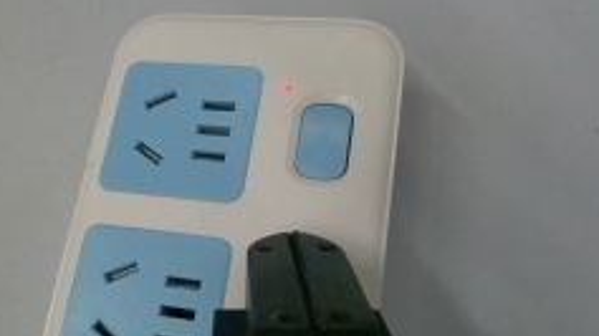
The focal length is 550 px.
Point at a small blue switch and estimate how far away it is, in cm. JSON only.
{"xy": [327, 130], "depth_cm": 12.0}
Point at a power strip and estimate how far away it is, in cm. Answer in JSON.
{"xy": [243, 147], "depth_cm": 12.2}
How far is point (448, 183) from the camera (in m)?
0.142
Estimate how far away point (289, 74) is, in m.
0.125
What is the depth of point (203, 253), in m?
0.116
